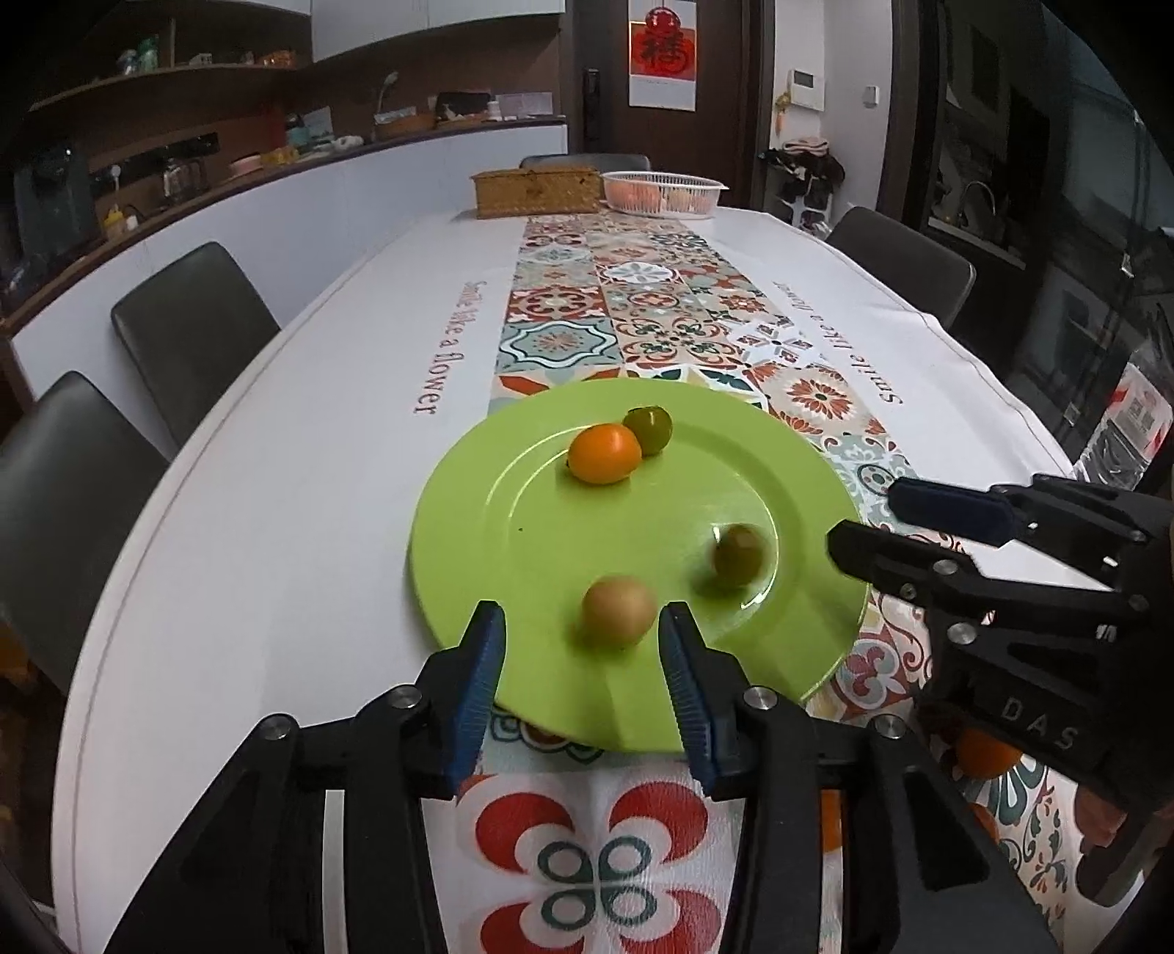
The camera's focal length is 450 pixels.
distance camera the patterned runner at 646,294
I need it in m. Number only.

0.437

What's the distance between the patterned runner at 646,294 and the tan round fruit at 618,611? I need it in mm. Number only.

381

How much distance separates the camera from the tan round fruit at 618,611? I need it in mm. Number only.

159

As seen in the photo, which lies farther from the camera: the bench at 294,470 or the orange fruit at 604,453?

bench

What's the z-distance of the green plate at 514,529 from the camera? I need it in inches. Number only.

8.5

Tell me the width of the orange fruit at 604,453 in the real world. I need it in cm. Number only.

3.8

